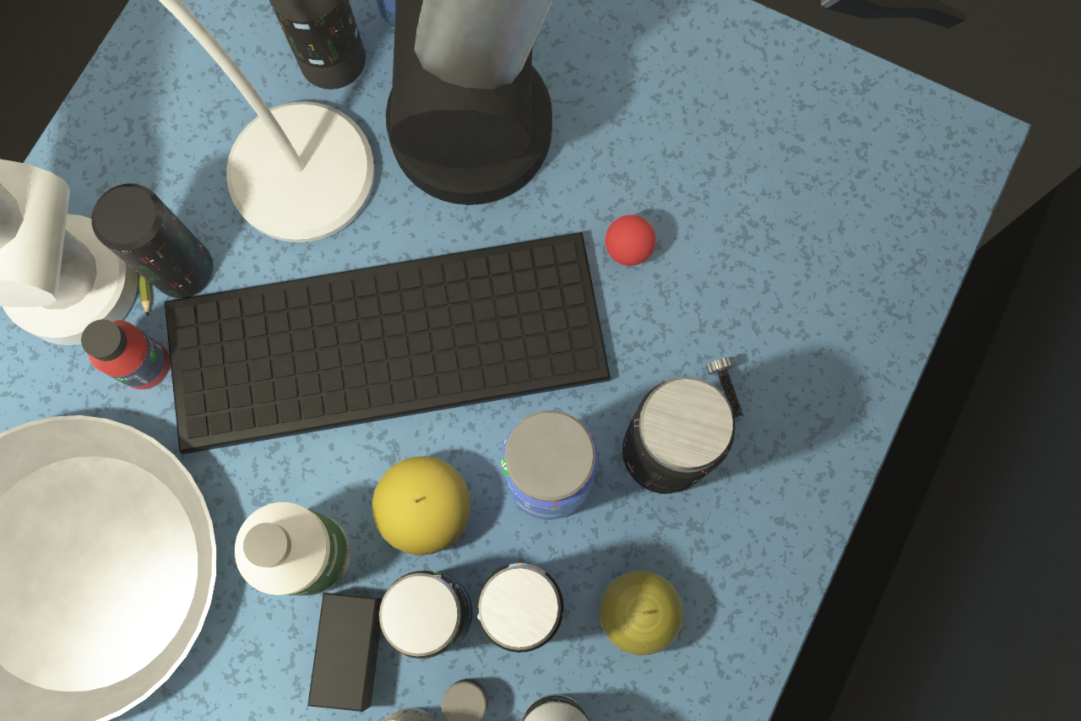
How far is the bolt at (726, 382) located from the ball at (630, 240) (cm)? 14.2
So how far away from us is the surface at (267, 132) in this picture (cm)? 93.9
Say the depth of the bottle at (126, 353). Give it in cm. 83.7
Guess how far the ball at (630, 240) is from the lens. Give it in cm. 89.2
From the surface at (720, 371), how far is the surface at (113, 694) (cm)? 54.2
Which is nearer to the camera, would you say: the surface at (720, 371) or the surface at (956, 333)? surface at (720, 371)
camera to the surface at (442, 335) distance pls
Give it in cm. 90.0
